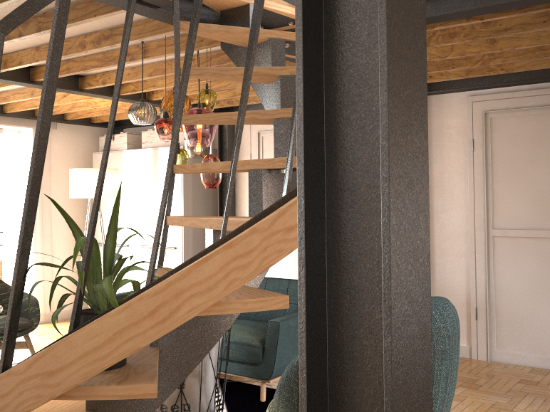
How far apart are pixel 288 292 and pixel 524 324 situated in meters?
2.04

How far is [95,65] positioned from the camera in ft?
15.0

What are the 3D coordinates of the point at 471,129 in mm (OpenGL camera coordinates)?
(1729, 676, -5533)

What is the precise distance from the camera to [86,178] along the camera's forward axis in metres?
5.80

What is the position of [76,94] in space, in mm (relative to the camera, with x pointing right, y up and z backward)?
(-1926, 1079, -6072)

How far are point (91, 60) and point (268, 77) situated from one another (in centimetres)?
215

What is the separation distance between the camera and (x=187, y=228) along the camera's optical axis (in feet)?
22.5

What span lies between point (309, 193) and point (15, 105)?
6.53m

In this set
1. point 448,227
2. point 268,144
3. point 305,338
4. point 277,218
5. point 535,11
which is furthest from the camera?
point 268,144

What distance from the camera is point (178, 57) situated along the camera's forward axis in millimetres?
2892

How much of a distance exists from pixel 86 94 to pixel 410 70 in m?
5.06

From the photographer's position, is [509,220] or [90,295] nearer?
[90,295]

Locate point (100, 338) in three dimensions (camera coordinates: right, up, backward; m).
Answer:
(-0.49, -0.37, -1.77)

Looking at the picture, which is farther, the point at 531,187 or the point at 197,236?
the point at 197,236

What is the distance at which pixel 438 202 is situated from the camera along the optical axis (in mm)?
5752

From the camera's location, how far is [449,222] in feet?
18.7

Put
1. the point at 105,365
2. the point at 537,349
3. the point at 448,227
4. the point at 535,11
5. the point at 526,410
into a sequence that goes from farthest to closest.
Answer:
1. the point at 448,227
2. the point at 537,349
3. the point at 526,410
4. the point at 535,11
5. the point at 105,365

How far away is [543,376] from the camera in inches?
198

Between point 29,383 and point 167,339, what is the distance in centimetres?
58

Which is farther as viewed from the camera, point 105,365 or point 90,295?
point 90,295

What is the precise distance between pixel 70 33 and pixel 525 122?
3.67 m

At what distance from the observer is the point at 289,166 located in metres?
2.01

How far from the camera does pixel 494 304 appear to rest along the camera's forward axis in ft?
17.9
